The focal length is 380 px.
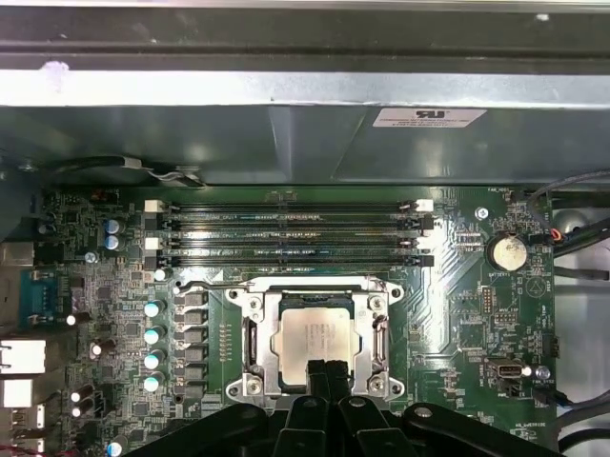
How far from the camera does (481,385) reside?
22.0 centimetres

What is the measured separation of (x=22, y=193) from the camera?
0.170m

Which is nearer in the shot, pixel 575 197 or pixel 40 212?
pixel 40 212

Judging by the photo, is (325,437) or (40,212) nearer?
(325,437)

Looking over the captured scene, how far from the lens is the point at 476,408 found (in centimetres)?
22.0

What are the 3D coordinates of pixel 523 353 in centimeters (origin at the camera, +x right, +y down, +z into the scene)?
(13.1, 7.2, 22.2)

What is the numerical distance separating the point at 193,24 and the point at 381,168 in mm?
129

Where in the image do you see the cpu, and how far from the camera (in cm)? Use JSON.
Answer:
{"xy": [314, 331], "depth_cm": 21.1}

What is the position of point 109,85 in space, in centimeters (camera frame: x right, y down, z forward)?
(-3.7, -2.8, 7.1)

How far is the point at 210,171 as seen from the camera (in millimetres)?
199

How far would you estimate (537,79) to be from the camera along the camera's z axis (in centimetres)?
7.4

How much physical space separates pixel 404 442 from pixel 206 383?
155 millimetres

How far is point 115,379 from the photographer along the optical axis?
0.215m

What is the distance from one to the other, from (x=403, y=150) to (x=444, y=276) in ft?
0.331

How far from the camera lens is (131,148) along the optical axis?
158 mm

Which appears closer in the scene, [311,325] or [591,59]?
[591,59]

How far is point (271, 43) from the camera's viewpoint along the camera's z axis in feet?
0.234

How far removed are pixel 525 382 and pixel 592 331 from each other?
59mm
